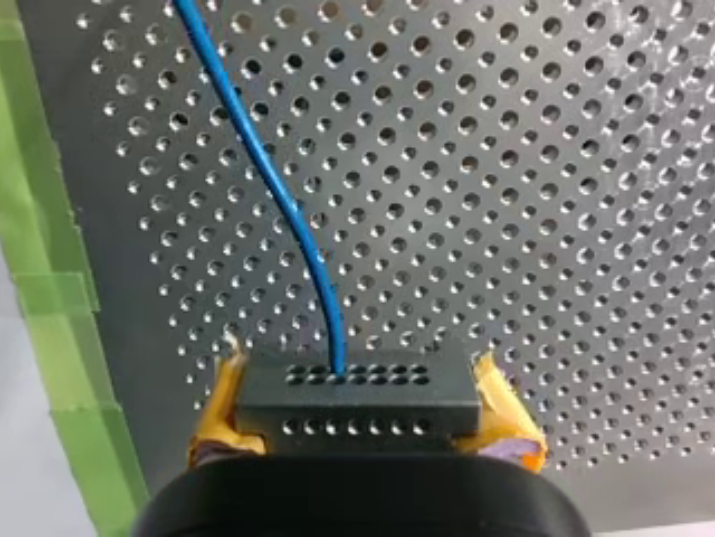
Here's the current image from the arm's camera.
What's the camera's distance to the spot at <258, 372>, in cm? Looks like 12.8 cm.
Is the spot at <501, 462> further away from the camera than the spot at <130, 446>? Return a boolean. false
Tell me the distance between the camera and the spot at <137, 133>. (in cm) Close to 33.3 cm.
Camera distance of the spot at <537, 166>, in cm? The depth is 34.7 cm.
